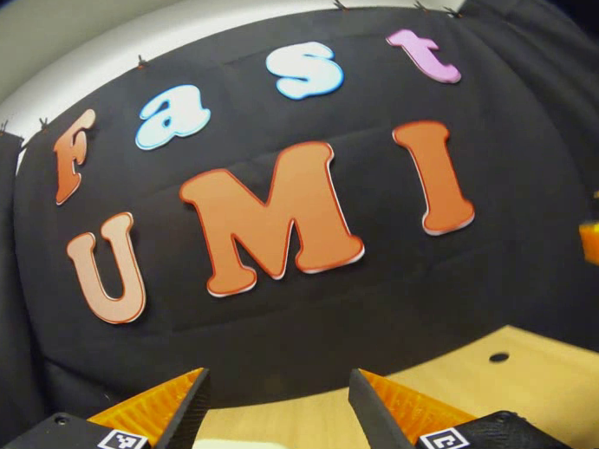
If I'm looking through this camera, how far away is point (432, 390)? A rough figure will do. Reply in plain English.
Roughly 50 centimetres from the viewpoint.
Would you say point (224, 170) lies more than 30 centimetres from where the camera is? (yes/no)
yes
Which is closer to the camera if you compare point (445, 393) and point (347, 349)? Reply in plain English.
Point (445, 393).
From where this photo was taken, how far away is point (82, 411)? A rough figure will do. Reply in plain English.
Estimated at 54 centimetres.
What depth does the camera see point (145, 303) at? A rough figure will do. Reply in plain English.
About 64 centimetres.
